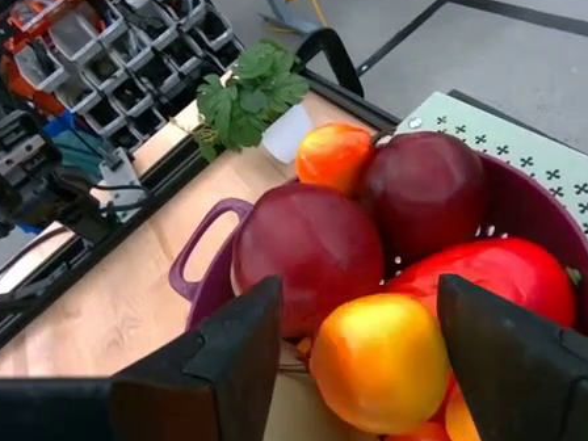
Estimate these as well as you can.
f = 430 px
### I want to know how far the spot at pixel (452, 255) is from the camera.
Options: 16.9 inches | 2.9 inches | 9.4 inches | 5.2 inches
5.2 inches

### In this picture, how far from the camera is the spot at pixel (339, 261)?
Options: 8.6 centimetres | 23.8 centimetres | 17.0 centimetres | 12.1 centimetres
12.1 centimetres

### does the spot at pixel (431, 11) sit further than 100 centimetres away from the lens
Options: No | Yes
Yes

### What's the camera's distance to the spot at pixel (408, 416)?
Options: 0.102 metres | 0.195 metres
0.102 metres

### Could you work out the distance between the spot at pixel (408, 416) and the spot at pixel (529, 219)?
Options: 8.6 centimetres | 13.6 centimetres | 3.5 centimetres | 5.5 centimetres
8.6 centimetres

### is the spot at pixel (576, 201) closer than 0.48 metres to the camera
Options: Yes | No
Yes

